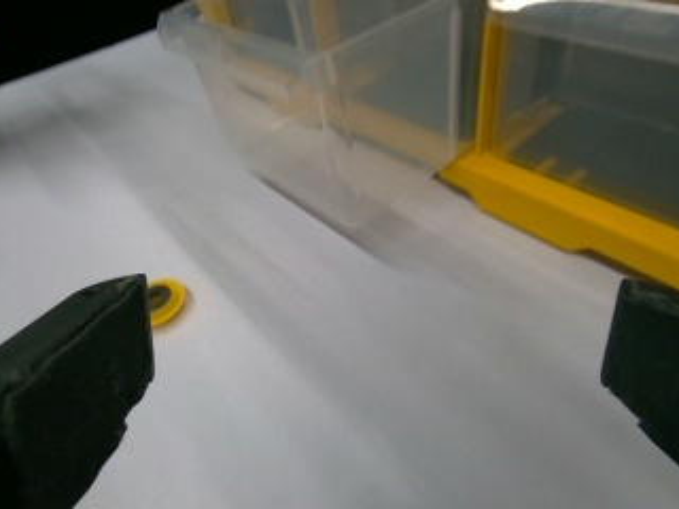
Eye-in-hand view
> Locate a disc and estimate the distance from the camera (inches). Write 'n/a' for anything that's not in the picture.
x=164, y=300, 8.7 inches
> Let me know the depth of the surface at x=482, y=435. Measure in inches. Digits only.
6.3
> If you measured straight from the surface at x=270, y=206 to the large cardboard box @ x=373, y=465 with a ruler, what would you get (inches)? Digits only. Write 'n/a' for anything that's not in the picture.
n/a
> Need depth of the surface at x=177, y=450 from the camera. Measure in inches. Digits only.
6.7
